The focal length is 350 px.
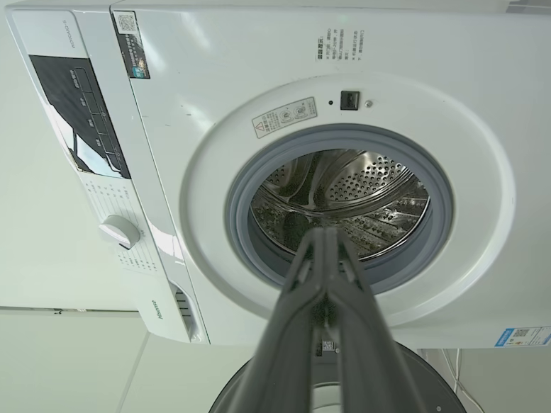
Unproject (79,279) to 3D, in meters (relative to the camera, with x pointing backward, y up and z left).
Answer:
(-1.672, -0.328, 0.872)

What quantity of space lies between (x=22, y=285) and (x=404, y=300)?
5.974 feet

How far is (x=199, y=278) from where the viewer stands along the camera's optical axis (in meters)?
0.607

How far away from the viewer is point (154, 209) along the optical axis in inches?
20.77

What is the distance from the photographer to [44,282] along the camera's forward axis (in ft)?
5.634

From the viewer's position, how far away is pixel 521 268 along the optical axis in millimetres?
524

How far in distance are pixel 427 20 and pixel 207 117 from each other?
0.258 m

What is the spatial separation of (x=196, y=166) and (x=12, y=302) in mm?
1894

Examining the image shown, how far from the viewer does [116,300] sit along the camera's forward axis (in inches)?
68.25

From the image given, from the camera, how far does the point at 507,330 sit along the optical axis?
628 millimetres

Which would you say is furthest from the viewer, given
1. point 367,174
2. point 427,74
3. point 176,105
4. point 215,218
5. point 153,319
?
point 367,174

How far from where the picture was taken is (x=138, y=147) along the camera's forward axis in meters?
0.466

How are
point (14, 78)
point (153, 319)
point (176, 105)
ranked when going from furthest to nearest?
1. point (14, 78)
2. point (153, 319)
3. point (176, 105)

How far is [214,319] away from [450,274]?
436 mm

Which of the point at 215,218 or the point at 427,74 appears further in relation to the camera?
the point at 215,218

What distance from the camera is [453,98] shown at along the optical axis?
1.237 feet

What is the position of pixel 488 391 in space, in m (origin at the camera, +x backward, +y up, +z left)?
(-0.964, -0.561, -0.641)

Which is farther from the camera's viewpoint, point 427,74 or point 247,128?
point 247,128

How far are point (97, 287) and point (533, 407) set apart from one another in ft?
5.603

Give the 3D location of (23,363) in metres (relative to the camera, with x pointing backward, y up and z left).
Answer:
(-1.554, -0.658, 1.050)

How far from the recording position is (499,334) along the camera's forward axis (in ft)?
2.094

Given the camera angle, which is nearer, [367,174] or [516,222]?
[516,222]

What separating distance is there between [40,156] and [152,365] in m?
0.874
